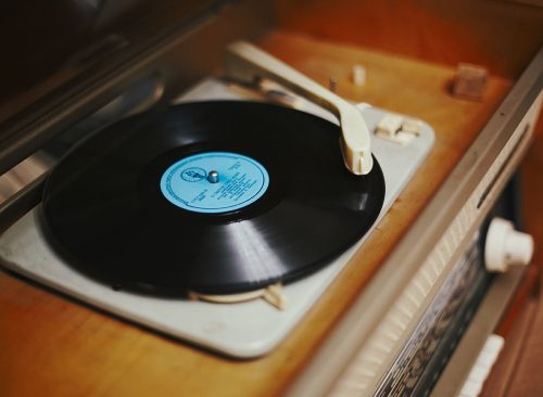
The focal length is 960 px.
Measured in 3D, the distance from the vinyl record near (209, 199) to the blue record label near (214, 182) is 2.4 centimetres.
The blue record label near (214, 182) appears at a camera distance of 84.8 centimetres.
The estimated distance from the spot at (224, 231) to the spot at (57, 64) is 24.0 centimetres.
